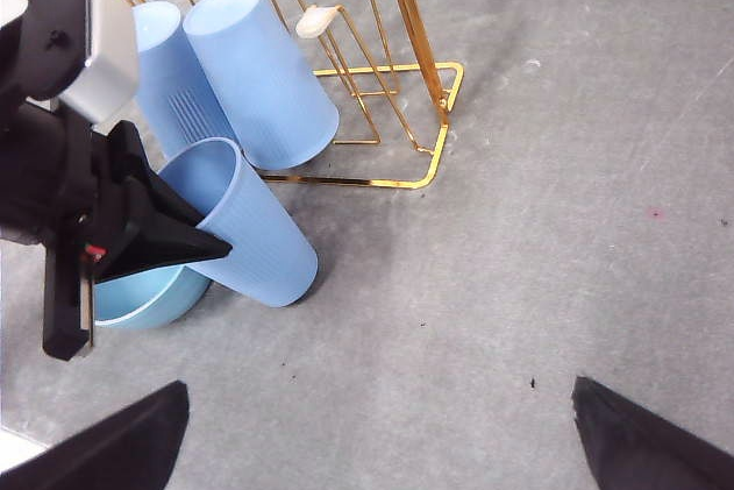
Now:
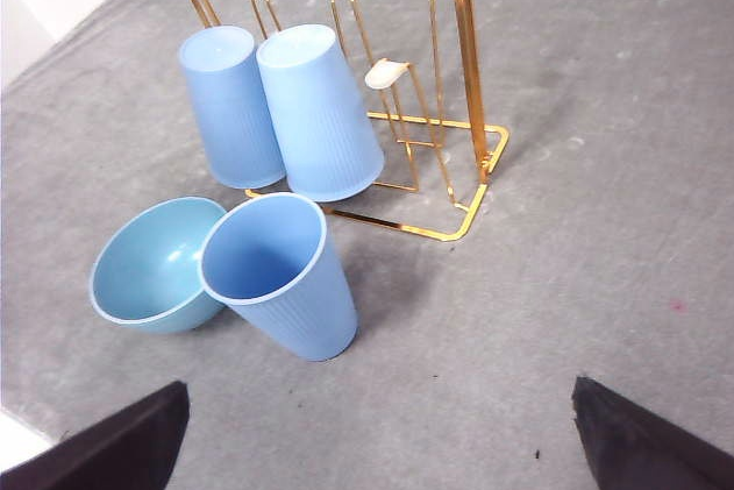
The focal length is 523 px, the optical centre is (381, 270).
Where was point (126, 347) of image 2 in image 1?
[115, 349]
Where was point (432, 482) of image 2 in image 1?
[433, 427]
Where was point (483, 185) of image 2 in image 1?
[444, 125]
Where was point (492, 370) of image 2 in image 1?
[478, 309]
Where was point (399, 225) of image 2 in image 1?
[366, 181]
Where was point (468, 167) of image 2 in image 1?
[427, 109]
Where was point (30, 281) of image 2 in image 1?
[11, 300]
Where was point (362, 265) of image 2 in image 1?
[335, 228]
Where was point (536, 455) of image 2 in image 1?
[532, 384]
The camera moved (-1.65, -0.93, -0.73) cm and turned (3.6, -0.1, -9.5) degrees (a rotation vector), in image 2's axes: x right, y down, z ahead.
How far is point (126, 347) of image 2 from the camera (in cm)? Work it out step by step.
Match in image 1: (115, 349)
Lens distortion: small
With the camera's turn undone = (115, 349) rotated by (-3.6, 0.1, 9.5) degrees = (102, 337)
Disparity in x = 102 - 126 = -24 px
Pixels from centre = 102 - 381 = -279 px
Depth = (focal length × move right - pixels from centre × move ahead) / disparity = (523 × (-1.65) - (-279) × (-0.73)) / (-24) = (-862.95 - 203.67) / (-24) = -1066.62 / (-24) = 44.4 cm
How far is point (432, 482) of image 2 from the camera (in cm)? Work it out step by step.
Match in image 1: (433, 427)
Lens distortion: small
With the camera's turn undone = (433, 427) rotated by (-3.6, 0.1, 9.5) degrees = (405, 470)
Disparity in x = 405 - 432 = -27 px
Pixels from centre = 405 - 381 = 24 px
Depth = (focal length × move right - pixels from centre × move ahead) / disparity = (523 × (-1.65) - 24 × (-0.73)) / (-27) = (-862.95 - (-17.52)) / (-27) = -845.43 / (-27) = 31.3 cm
